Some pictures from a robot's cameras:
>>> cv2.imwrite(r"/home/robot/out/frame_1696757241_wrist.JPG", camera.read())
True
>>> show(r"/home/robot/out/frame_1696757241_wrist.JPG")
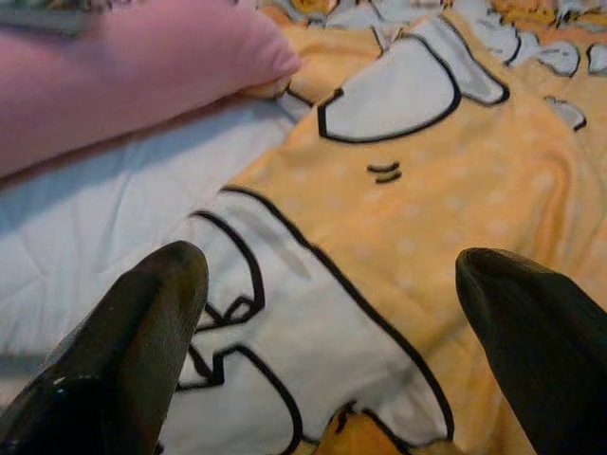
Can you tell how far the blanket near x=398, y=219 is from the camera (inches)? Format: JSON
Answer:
{"estimate_in": 10.0}
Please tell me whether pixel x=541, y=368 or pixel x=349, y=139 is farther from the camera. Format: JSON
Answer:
{"estimate": "pixel x=349, y=139"}
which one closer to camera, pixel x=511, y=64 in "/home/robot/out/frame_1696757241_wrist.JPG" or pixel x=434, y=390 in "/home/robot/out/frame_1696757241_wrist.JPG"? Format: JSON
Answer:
{"estimate": "pixel x=434, y=390 in \"/home/robot/out/frame_1696757241_wrist.JPG\""}
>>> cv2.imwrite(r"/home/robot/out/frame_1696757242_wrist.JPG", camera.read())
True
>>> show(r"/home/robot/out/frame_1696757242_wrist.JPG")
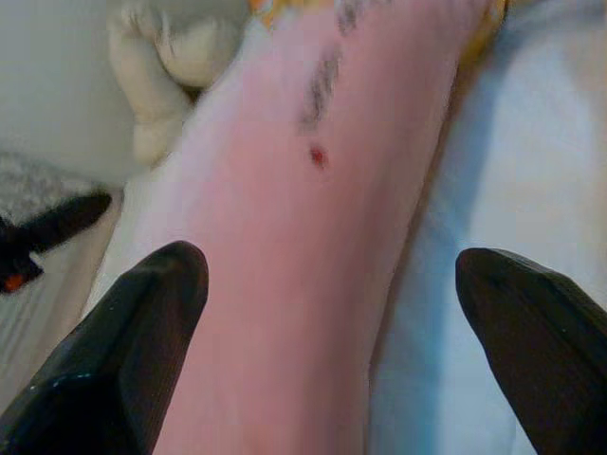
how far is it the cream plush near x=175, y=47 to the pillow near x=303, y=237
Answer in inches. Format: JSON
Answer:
{"estimate_in": 40.3}
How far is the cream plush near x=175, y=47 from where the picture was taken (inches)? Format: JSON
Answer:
{"estimate_in": 40.4}
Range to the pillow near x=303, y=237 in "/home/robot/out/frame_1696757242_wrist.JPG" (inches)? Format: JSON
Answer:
{"estimate_in": 7.5}
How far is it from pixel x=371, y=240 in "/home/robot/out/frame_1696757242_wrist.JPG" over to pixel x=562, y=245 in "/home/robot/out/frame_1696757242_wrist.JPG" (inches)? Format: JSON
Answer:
{"estimate_in": 3.7}
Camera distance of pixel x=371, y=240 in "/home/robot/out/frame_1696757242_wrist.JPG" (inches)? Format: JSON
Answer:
{"estimate_in": 8.0}
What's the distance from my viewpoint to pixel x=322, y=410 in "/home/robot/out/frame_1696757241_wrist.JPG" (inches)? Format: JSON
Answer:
{"estimate_in": 9.5}
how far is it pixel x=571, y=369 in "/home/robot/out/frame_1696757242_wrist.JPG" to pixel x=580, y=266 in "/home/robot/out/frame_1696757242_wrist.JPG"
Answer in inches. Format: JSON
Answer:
{"estimate_in": 5.7}
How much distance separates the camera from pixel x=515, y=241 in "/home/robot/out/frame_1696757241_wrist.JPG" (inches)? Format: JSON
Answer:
{"estimate_in": 9.4}
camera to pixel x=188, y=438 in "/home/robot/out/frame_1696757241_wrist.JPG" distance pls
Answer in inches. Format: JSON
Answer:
{"estimate_in": 9.4}
